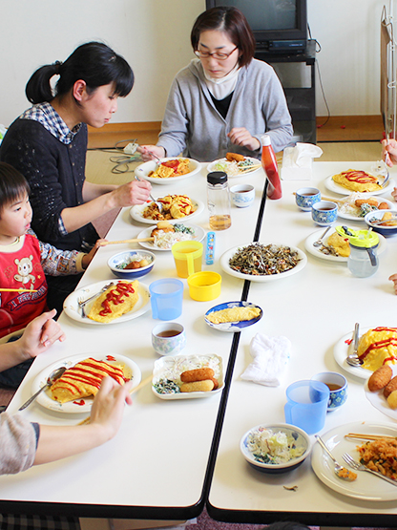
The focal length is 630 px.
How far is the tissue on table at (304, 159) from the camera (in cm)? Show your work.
Edge pixels: (283, 152), (322, 152)
True size: about 16.0 cm
Size in the image = 322 - 283 = 39 px
Depth = focal length * true size / size in the image = 630 * 16.0 / 39 = 258.5 cm
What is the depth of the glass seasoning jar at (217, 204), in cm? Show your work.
Edge pixels: (217, 170), (219, 230)
True size: about 20.5 cm
Size in the image = sqrt((219 - 217)^2 + (230 - 170)^2) = 60 px
Depth = focal length * true size / size in the image = 630 * 20.5 / 60 = 215.2 cm
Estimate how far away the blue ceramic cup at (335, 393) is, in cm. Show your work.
Edge pixels: (318, 373), (336, 409)
True size: about 8.4 cm
Size in the image = sqrt((336 - 318)^2 + (409 - 373)^2) = 40 px
Depth = focal length * true size / size in the image = 630 * 8.4 / 40 = 132.3 cm
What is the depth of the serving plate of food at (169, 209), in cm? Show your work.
Edge pixels: (130, 211), (203, 207)
True size: about 26.0 cm
Size in the image = sqrt((203 - 130)^2 + (211 - 207)^2) = 73 px
Depth = focal length * true size / size in the image = 630 * 26.0 / 73 = 224.4 cm
